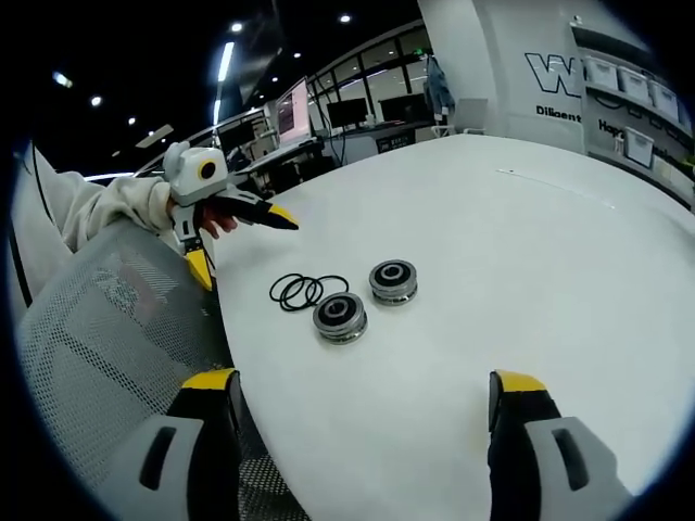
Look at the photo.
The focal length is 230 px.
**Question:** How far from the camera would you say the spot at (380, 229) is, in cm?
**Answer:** 30.2 cm, roughly.

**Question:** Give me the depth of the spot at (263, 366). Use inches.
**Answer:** Roughly 6.6 in from the viewpoint.

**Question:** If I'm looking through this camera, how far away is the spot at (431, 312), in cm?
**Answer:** Estimated at 17.6 cm.

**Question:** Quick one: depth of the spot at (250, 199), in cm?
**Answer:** About 28.7 cm from the camera.

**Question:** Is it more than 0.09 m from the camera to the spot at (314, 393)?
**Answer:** yes

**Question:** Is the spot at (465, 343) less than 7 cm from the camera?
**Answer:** no

